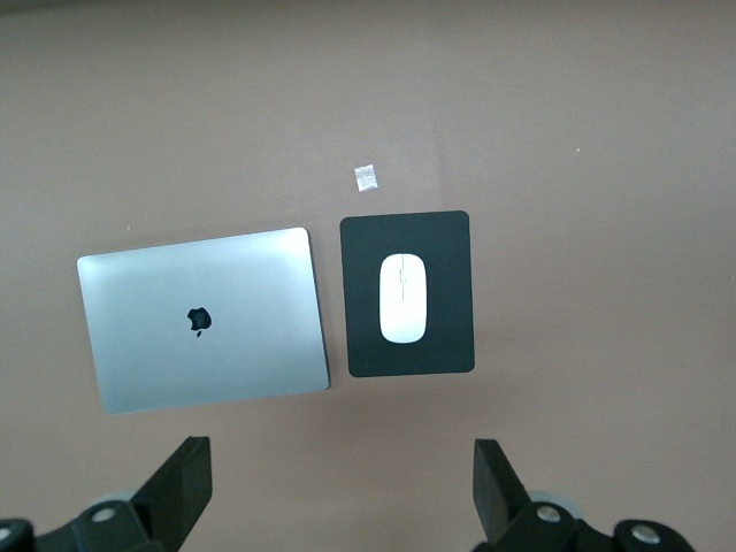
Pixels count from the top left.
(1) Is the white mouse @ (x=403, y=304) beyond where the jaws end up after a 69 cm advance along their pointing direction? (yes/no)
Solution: No
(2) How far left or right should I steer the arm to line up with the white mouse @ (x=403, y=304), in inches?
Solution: 1.9 to the right
